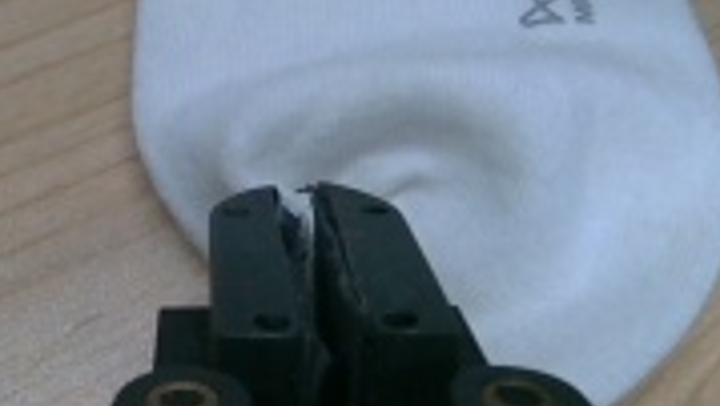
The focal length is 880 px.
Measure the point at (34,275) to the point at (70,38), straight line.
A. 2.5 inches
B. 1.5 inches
B
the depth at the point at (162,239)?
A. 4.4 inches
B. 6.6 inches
A
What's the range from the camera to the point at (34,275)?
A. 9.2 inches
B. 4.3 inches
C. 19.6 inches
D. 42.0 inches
B
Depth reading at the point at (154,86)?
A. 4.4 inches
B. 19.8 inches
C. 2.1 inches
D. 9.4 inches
A
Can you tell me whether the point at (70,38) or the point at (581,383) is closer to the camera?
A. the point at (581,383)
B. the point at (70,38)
A
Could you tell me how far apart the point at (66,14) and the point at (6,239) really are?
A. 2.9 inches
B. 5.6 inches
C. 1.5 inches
C
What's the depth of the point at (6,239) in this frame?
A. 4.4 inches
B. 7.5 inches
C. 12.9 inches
A
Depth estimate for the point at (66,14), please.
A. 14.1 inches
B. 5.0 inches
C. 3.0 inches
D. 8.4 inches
B
